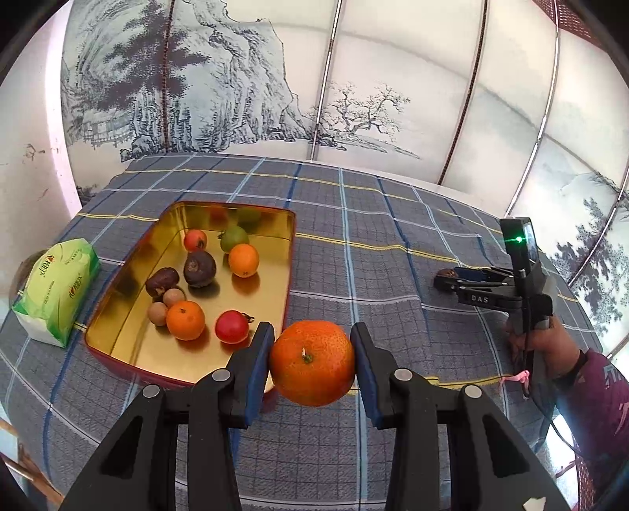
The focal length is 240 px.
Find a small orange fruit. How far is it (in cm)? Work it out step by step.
Pixel: (243, 256)
Endpoints: (243, 243), (243, 277)
Apparent size = 277 - 243 = 34 px
Real size ≈ 3.8 cm
Distance = focal length · real size / apparent size = 240 · 3.8 / 34 = 26.8 cm
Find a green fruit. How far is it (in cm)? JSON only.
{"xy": [234, 235], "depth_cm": 28.1}
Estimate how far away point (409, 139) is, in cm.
69.2
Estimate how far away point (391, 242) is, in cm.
37.5
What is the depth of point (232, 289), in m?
0.259
